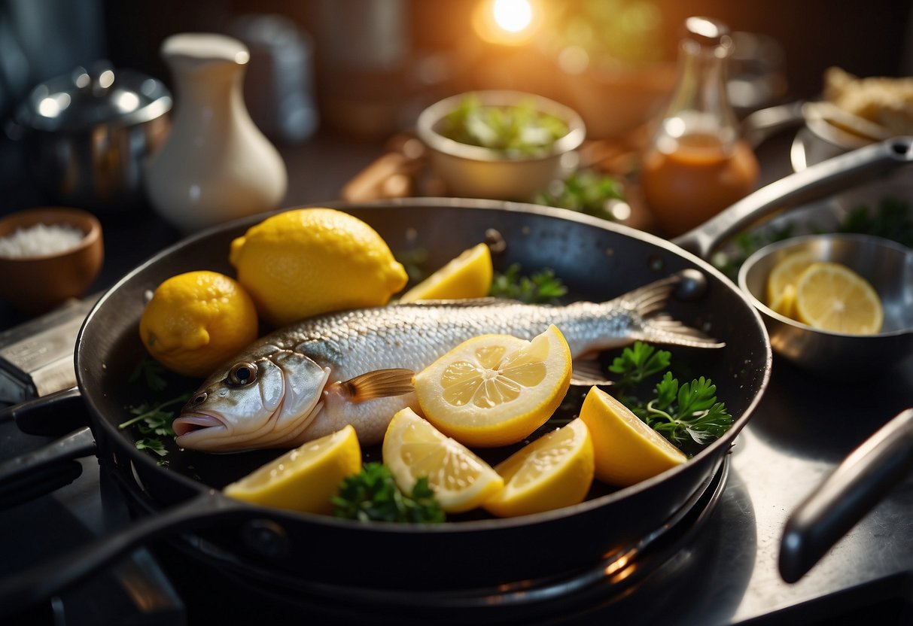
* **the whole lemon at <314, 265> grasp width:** 2.5 inches
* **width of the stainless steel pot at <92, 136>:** 4.6 inches
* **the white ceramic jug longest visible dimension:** 5.3 inches
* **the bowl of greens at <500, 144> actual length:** 4.9 inches
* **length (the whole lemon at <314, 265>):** 4.1 inches
